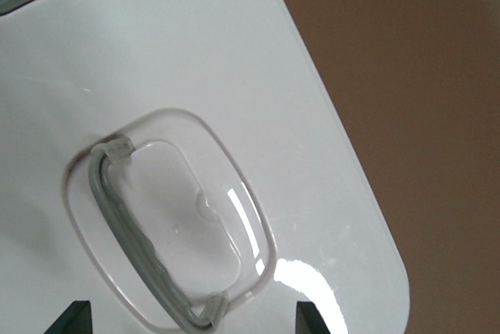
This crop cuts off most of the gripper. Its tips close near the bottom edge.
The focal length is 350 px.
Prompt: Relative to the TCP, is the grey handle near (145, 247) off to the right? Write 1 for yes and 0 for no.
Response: 0

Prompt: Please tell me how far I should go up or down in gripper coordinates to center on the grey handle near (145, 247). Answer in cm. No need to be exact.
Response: up by 2

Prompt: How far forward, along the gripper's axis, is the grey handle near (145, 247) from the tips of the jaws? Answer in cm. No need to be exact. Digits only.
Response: 7

